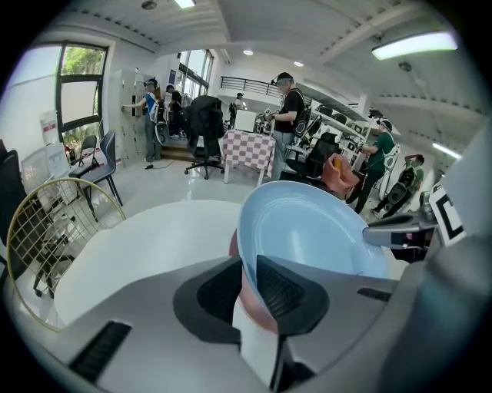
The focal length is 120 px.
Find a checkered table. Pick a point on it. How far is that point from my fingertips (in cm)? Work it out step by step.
Where the fingertips would meet: at (257, 252), depth ≈ 11.0 cm
Checkered table: at (247, 146), depth ≈ 139.6 cm
Ahead = object depth − fingertip depth = 139.6 − 11.0 = 128.6 cm
Right of the fingertips ≈ -3.2 cm
Down from the fingertips ≈ -73.3 cm
Straight-line distance = √(ahead² + right² + down²) = √(128.6² + (-3.2)² + (-73.3)²) = 148.1 cm
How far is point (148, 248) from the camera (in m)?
0.16
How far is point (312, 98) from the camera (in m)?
1.84
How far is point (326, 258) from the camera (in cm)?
14.9
